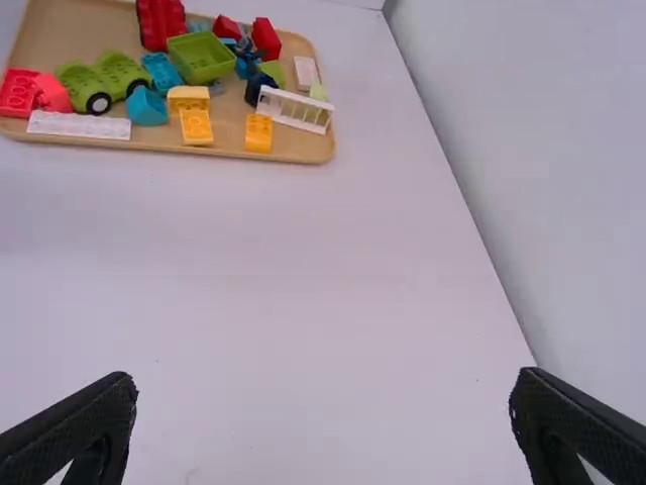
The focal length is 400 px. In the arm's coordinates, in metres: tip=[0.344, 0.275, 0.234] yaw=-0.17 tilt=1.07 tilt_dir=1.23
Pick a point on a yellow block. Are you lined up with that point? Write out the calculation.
Yellow block: at (258, 135)
Where the gripper would land if lowered straight down: (226, 472)
Error right in the image ≈ -0.012 m (as if seen from straight overhead; perspective puts the point's pixel right of the landing spot)
Error up in the image ≈ 0.353 m
Image right, in the arm's axes = (cos(yaw), sin(yaw)) = (cos(-0.17), sin(-0.17)) = (0.986, -0.169)
Image up, in the arm's axes = (-sin(yaw), cos(yaw)) = (0.169, 0.986)
Move = error right × image right + error up × image up = -0.012 × (0.986, -0.169) + 0.353 × (0.169, 0.986) = (0.048, 0.350) m
Target = tip + move = (0.344, 0.275) + (0.048, 0.350) = (0.392, 0.625) m
Distance to move = √(0.048² + 0.350²) = 0.353 m
Lined up (within 0.02 m)? 0.353 ≥ 0.02, so no
